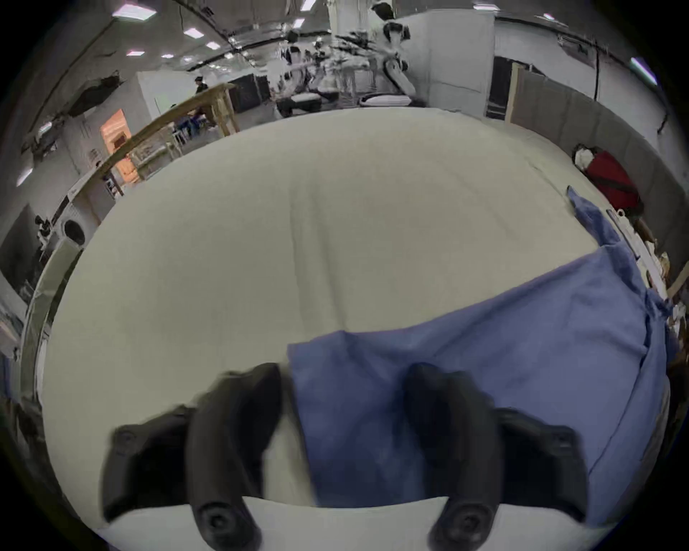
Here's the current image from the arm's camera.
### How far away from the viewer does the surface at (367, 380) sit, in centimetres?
8.8 centimetres or so.

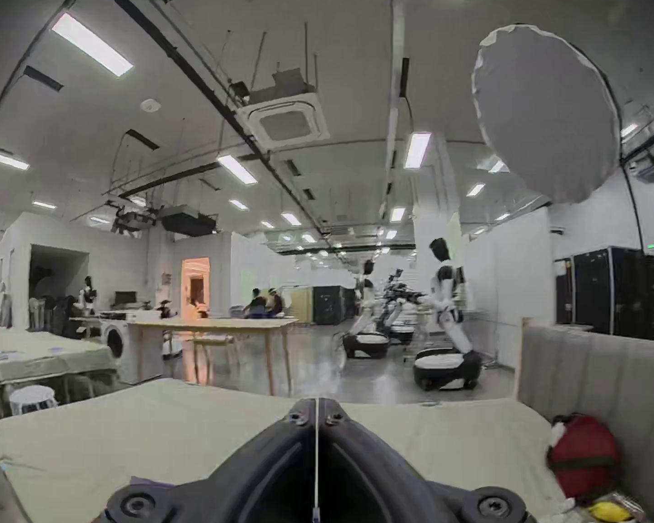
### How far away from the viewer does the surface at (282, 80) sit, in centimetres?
417.6 centimetres or so.

